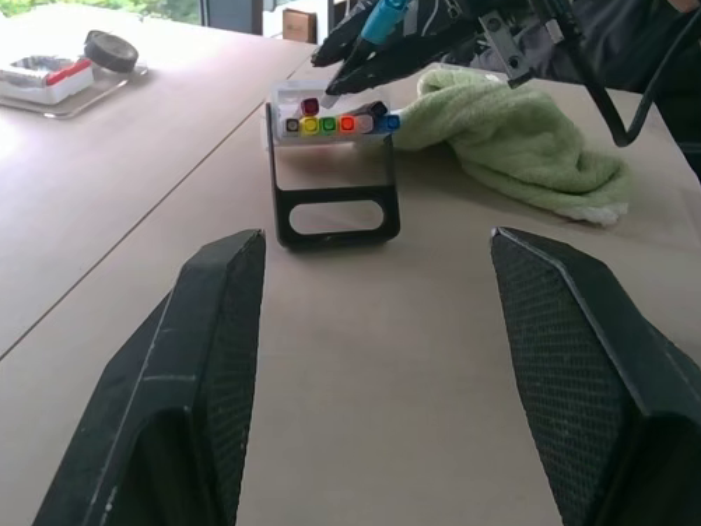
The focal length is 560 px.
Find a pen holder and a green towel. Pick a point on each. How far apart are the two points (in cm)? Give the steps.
Pen holder: pixel (333, 167), depth ≈ 41.1 cm
Green towel: pixel (510, 139), depth ≈ 39.6 cm
Gap across the image ≈ 12.7 cm
Depth gap = 41.1 - 39.6 = 1.5 cm
Distance = √(gap across the image² + depth gap²) = √(12.7² + 1.5²) = 12.8 cm
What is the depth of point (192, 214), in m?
0.359
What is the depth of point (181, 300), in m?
0.072
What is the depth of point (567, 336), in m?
0.073
